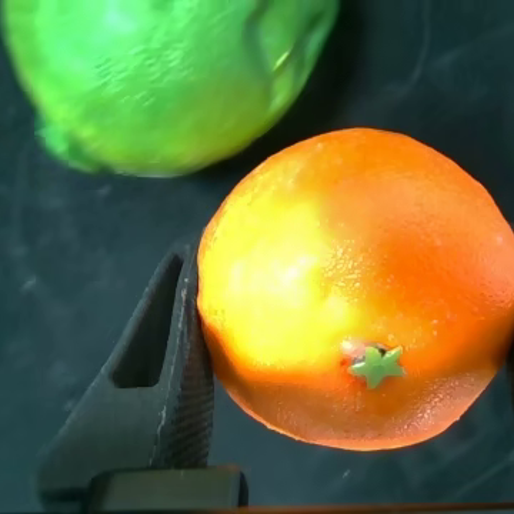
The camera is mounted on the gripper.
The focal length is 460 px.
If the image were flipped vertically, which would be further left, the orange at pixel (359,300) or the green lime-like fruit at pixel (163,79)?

the green lime-like fruit

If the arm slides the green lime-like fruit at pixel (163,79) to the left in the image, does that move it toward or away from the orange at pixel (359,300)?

away from

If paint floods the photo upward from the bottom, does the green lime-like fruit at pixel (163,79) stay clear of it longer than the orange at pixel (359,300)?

yes

